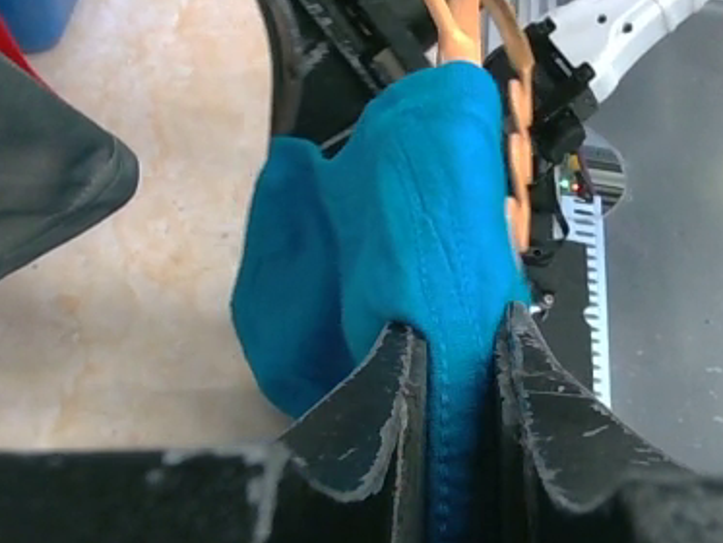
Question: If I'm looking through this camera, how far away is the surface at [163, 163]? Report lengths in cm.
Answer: The surface at [163, 163] has a depth from the camera of 63.0 cm.

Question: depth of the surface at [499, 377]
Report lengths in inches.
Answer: The distance from the camera to the surface at [499, 377] is 4.5 in.

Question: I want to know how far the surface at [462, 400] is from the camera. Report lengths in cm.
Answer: The z-distance from the camera to the surface at [462, 400] is 12.3 cm.

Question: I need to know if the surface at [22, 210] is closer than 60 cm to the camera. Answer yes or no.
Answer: Yes.

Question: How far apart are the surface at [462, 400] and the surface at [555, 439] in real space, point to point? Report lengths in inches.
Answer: The direct distance between the surface at [462, 400] and the surface at [555, 439] works out to 1.6 in.

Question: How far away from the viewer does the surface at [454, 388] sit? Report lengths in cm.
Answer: The camera sees the surface at [454, 388] at a depth of 12.4 cm.

